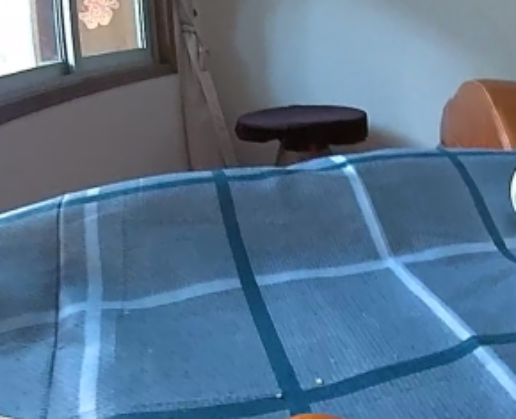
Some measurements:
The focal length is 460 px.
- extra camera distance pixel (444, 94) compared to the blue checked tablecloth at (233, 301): 1.96 m
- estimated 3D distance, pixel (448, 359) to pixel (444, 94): 2.33 m
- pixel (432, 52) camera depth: 2.19 m
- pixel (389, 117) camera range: 2.39 m
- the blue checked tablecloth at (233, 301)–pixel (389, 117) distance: 2.30 m
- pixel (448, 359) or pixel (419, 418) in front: pixel (419, 418)
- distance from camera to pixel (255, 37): 2.46 m
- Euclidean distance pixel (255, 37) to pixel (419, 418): 2.53 m
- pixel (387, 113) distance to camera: 2.39 m
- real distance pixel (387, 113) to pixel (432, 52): 0.42 m
